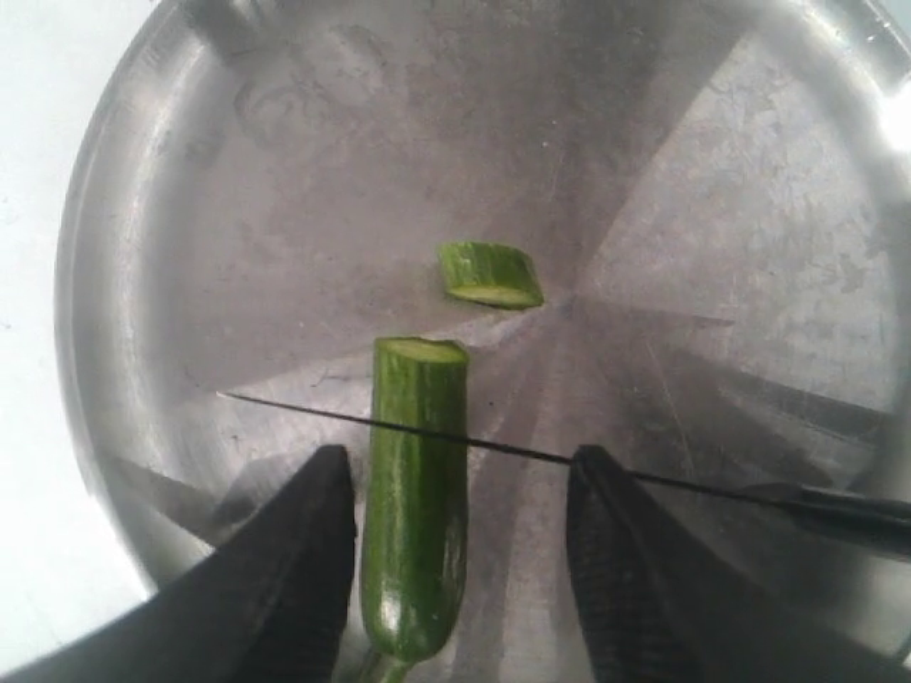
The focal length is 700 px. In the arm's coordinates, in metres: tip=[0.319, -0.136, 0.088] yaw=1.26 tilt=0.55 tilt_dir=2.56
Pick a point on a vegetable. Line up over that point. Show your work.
Vegetable: pixel (486, 273)
Spot straight below the gripper: (430, 479)
Offset right in the picture ≈ 0.015 m
Offset up in the picture ≈ 0.050 m
Picture right, in the arm's axes = (cos(yaw), sin(yaw)) = (cos(1.26), sin(1.26)) = (0.306, 0.952)
Picture up, in the arm's axes = (-sin(yaw), cos(yaw)) = (-0.952, 0.306)
Move = offset right · picture right + offset up · picture up = 0.015 · (0.306, 0.952) + 0.050 · (-0.952, 0.306) = (-0.043, 0.030) m
Target = tip + move = (0.319, -0.136) + (-0.043, 0.030) = (0.276, -0.106) m
Length of the move = √((-0.043)² + 0.030²) = 0.052 m
Lined up before the move (within 0.02 m)? 0.052 ≥ 0.02, so no
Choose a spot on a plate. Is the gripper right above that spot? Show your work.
Plate: pixel (693, 164)
Spot straight below the gripper: (430, 479)
Offset right in the picture ≈ 0.084 m
Offset up in the picture ≈ 0.091 m
Picture right, in the arm's axes = (cos(yaw), sin(yaw)) = (cos(1.26), sin(1.26)) = (0.306, 0.952)
Picture up, in the arm's axes = (-sin(yaw), cos(yaw)) = (-0.952, 0.306)
Move = offset right · picture right + offset up · picture up = 0.084 · (0.306, 0.952) + 0.091 · (-0.952, 0.306) = (-0.061, 0.108) m
Target = tip + move = (0.319, -0.136) + (-0.061, 0.108) = (0.258, -0.028) m
Length of the move = √((-0.061)² + 0.108²) = 0.124 m
Lined up (within 0.02 m)? 0.124 ≥ 0.02, so no
